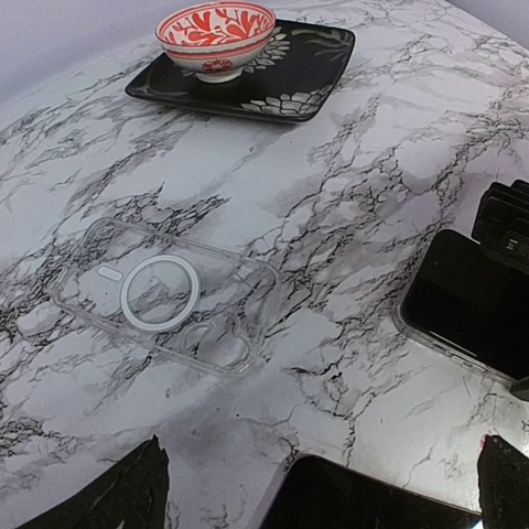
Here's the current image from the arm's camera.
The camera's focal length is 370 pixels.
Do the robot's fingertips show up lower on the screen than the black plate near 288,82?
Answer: yes
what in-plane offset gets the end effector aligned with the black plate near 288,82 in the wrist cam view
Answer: left 1 in, up 5 in
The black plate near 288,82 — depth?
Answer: around 13 in
